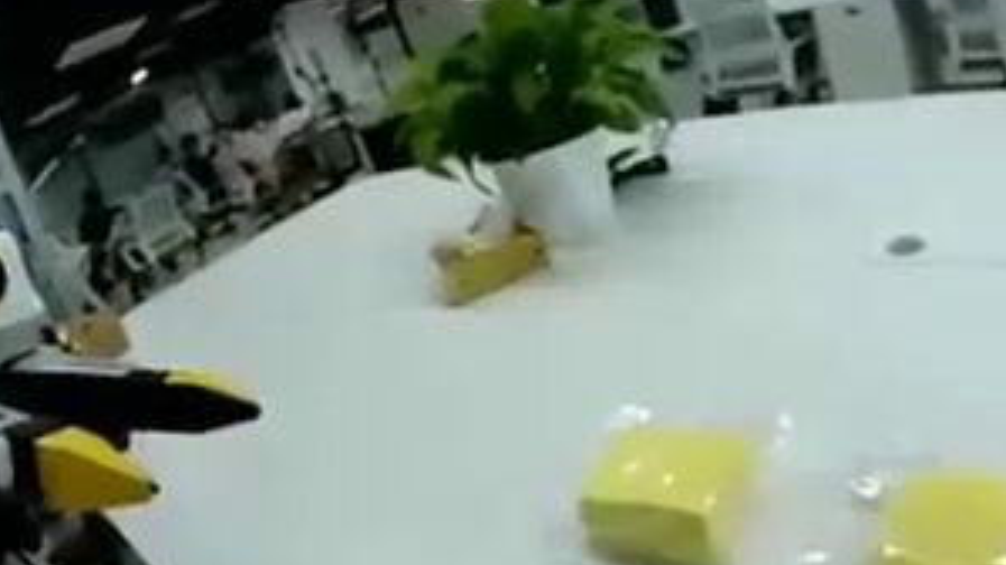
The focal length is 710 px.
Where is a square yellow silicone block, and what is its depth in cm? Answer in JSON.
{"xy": [664, 499], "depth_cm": 36.0}
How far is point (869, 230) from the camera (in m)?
0.63
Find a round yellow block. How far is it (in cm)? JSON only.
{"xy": [957, 526], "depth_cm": 26.0}
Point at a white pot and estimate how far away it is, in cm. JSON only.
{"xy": [560, 196], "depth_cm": 85.4}
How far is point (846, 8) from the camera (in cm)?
261.9
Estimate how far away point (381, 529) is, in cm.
49.7
